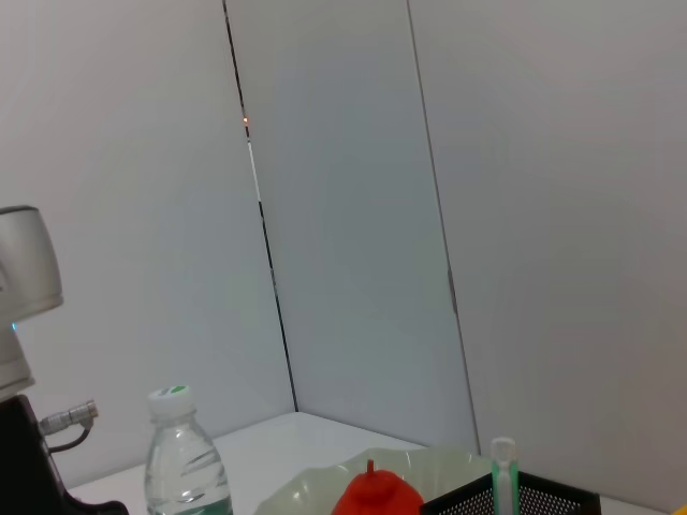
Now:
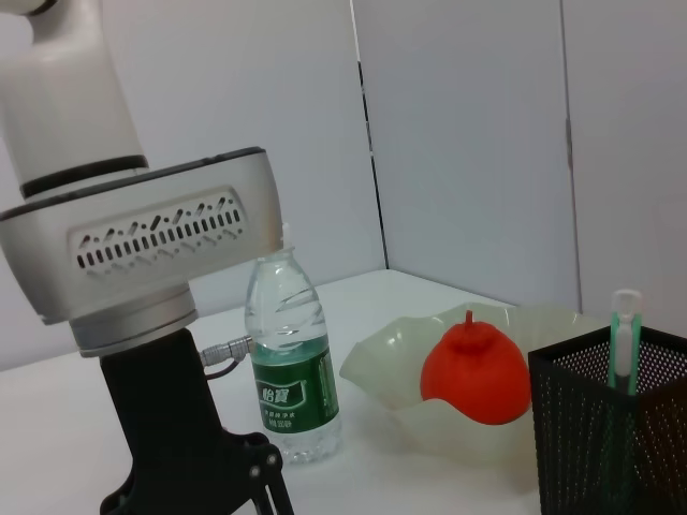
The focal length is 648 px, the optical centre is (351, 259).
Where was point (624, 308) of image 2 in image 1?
[501, 455]
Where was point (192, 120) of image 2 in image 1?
[95, 275]
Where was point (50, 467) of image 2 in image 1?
out of view
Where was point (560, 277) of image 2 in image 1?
[457, 415]
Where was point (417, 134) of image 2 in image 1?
[318, 281]
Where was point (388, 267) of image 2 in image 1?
[297, 410]
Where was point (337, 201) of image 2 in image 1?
[244, 346]
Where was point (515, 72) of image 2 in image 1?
[401, 229]
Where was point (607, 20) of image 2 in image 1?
[472, 189]
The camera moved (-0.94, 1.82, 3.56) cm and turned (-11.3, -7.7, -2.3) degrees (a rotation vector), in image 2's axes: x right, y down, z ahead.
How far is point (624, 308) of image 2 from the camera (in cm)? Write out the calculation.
In image 1: (501, 455)
Lens distortion: small
Without the rotation = (501, 455) rotated by (11.3, 7.7, 2.3) degrees = (583, 334)
Shift in x = 583 - 624 = -41 px
Pixels from centre = 583 - 351 = 232 px
Depth = (focal length · move right - pixels from centre · move ahead) / shift = (648 · (-0.94) - 232 · 3.56) / (-41) = (-609.12 - 825.92) / (-41) = -1435.04 / (-41) = 35.0 cm
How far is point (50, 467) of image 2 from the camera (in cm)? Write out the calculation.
In image 1: out of view, so can't triangulate
Estimated depth ≈ 54.1 cm
